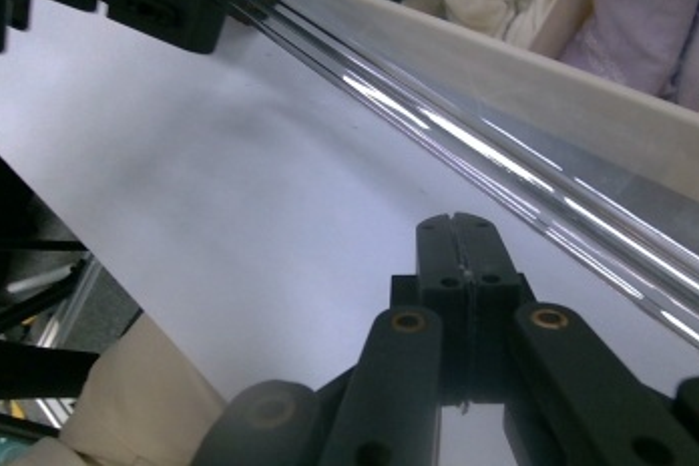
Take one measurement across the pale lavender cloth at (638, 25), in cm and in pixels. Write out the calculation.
Physical size ≈ 3.2 cm
Edges: (595, 9), (684, 42)
Apparent size = √((684 − 595)² + (42 − 9)²) = 95 px
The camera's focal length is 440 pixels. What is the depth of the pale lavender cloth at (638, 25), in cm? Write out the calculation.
Distance = focal length × physical size ÷ apparent size = 440 × 3.2 ÷ 95 = 14.8 cm
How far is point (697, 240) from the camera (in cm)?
15.5
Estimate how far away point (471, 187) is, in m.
0.198
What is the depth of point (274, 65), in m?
0.261
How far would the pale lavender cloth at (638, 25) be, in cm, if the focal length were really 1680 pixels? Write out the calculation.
Distance = focal length × physical size ÷ apparent size = 1680 × 3.2 ÷ 95 = 56.6 cm
